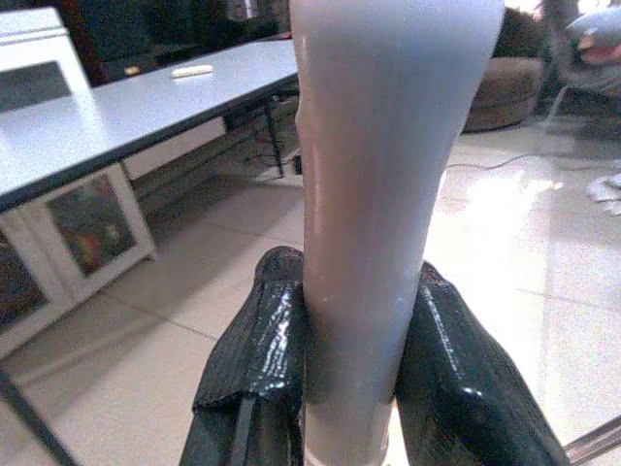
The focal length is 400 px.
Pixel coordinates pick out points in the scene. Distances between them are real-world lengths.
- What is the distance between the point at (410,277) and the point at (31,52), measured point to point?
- 1.413 meters
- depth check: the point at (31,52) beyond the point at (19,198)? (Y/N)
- Y
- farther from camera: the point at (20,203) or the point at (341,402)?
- The point at (20,203)
